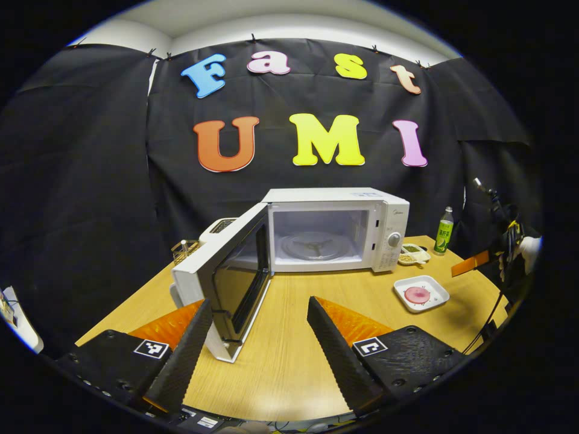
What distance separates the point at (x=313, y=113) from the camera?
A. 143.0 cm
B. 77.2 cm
B
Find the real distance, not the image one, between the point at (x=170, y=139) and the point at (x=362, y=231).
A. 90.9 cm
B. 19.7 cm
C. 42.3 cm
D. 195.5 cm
A
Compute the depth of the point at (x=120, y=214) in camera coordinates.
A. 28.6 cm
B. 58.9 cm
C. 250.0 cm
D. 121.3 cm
B
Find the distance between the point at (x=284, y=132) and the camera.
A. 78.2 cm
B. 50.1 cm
A
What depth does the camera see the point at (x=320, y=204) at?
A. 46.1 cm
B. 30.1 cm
A
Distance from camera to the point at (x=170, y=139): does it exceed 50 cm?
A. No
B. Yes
B
